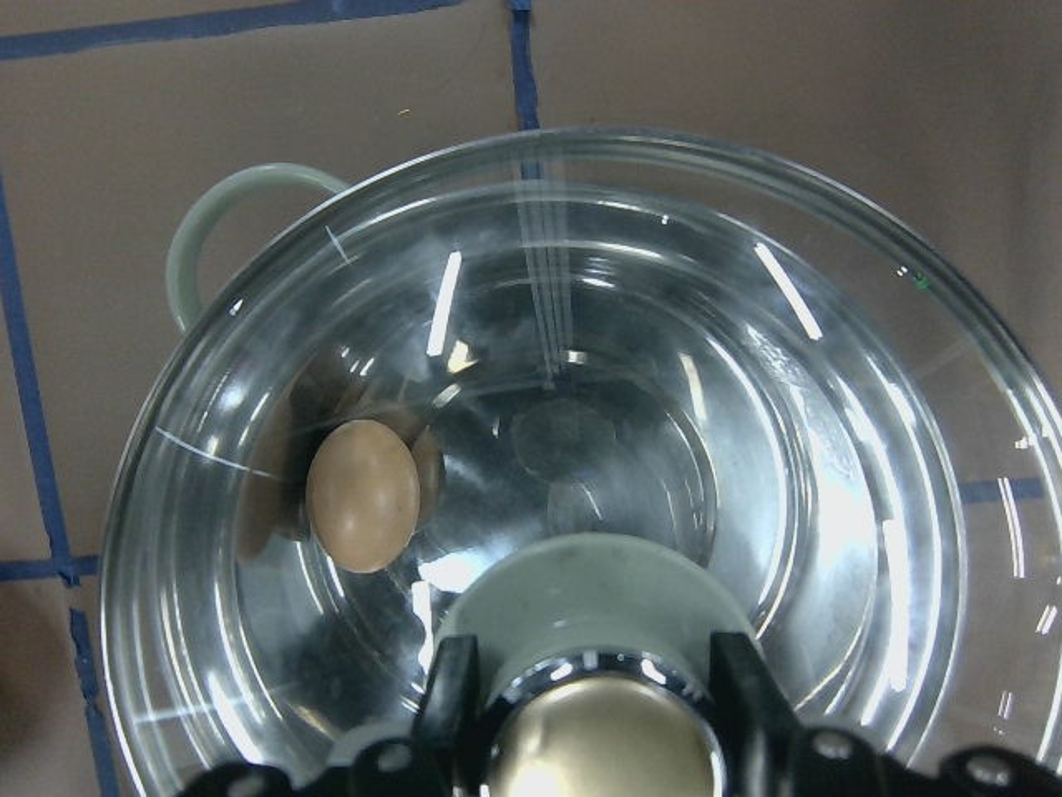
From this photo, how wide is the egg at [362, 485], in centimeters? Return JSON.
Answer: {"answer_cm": 4.0}
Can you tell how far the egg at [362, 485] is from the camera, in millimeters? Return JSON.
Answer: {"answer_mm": 278}
